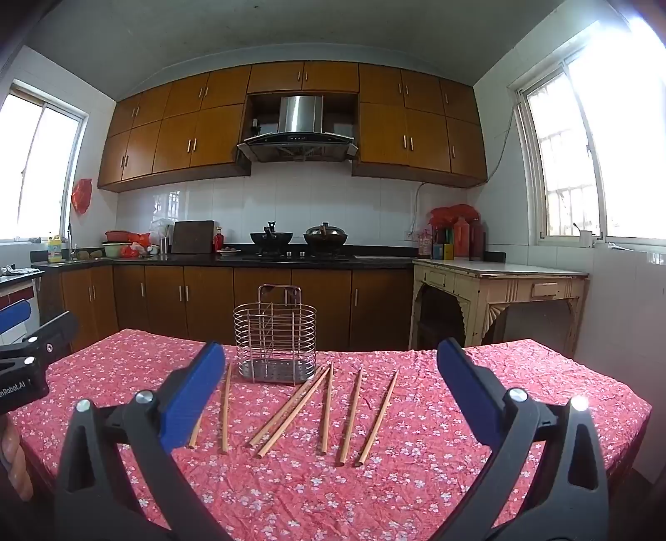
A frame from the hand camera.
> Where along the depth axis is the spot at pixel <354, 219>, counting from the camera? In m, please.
2.12 m
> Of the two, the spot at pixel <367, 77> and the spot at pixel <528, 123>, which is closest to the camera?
The spot at pixel <528, 123>
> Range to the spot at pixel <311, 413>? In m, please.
0.34 m
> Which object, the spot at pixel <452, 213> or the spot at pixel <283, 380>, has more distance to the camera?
The spot at pixel <452, 213>
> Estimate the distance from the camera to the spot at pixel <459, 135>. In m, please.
1.72 m
